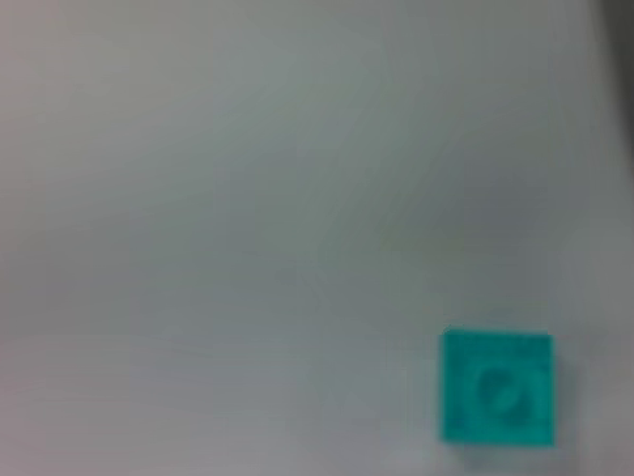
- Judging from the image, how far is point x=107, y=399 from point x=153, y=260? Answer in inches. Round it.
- Estimated: 2 inches.
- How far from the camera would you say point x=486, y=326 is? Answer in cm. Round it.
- Point x=486, y=326 sits about 25 centimetres away.
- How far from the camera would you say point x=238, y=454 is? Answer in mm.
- Around 239 millimetres.
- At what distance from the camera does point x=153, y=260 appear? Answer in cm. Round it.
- 25 centimetres.
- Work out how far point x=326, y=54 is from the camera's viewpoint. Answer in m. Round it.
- Looks like 0.27 metres.
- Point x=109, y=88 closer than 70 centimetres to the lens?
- Yes
